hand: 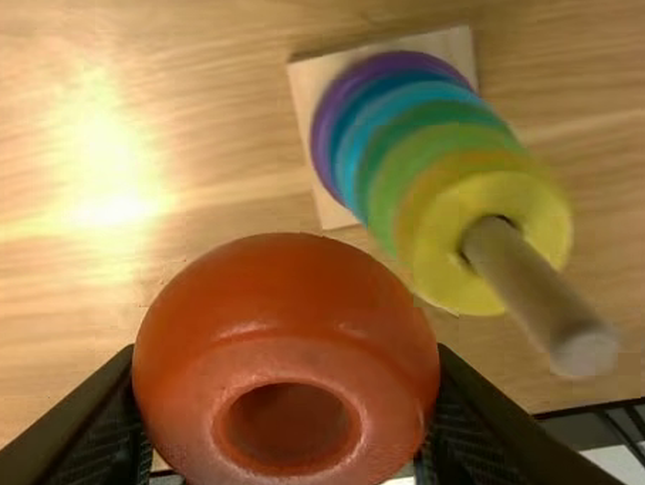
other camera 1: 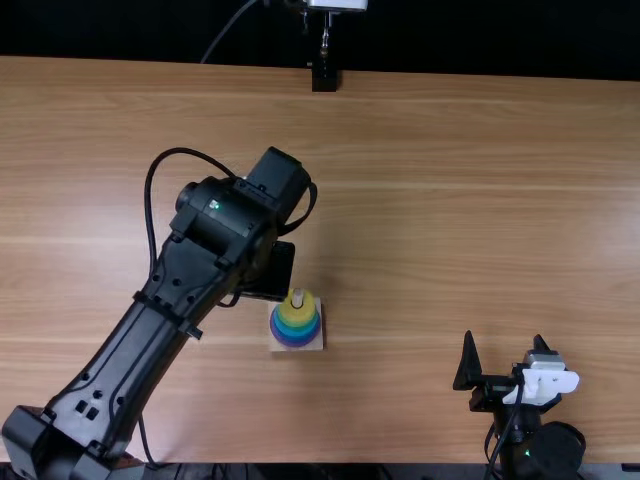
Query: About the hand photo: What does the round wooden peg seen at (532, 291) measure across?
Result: 1.3 centimeters
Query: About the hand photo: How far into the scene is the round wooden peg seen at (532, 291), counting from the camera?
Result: 11.8 centimeters
